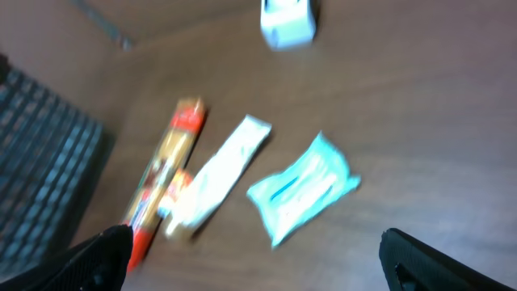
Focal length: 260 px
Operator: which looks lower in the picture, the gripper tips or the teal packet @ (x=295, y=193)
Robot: the gripper tips
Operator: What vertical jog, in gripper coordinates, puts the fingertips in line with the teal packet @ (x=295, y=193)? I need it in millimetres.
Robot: 116 mm down
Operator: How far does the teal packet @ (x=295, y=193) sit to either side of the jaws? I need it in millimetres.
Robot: 46 mm to the right
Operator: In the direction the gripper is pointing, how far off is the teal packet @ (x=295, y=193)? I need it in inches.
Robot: 7.6 in
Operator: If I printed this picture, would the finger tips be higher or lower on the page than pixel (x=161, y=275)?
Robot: higher
